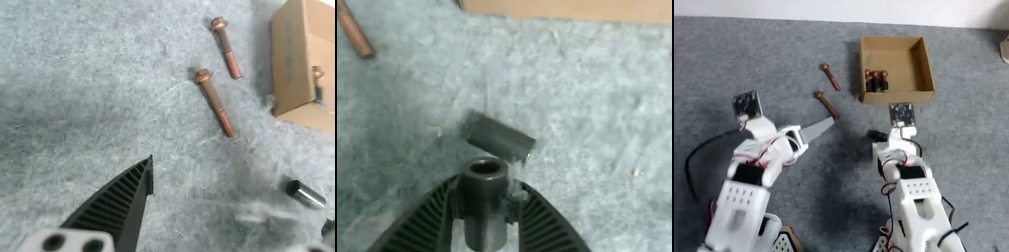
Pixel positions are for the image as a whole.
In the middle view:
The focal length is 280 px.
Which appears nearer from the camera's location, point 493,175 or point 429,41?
point 493,175

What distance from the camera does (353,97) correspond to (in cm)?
16.4

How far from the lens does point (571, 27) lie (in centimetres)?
17.6

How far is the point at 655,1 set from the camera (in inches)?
6.17

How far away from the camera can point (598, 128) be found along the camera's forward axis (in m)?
0.16

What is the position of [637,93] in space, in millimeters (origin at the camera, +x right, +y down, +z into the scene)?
(76, -18, 164)

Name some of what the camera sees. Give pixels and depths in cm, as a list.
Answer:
- carpet [618, 105]: 16.3 cm
- dark sleeve [483, 221]: 10.6 cm

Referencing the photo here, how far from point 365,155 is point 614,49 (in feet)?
0.51

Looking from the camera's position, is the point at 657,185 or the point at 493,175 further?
the point at 657,185

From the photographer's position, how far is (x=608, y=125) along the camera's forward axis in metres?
0.16

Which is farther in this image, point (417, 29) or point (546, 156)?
point (417, 29)

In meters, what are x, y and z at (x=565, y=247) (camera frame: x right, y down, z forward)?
(0.018, 0.036, 0.084)

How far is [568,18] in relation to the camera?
0.581 feet

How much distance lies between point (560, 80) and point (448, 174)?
8.4cm

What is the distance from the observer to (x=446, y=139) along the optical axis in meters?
0.16

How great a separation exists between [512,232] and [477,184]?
56 millimetres

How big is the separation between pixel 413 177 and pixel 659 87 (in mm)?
147

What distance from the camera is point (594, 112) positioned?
0.530 feet
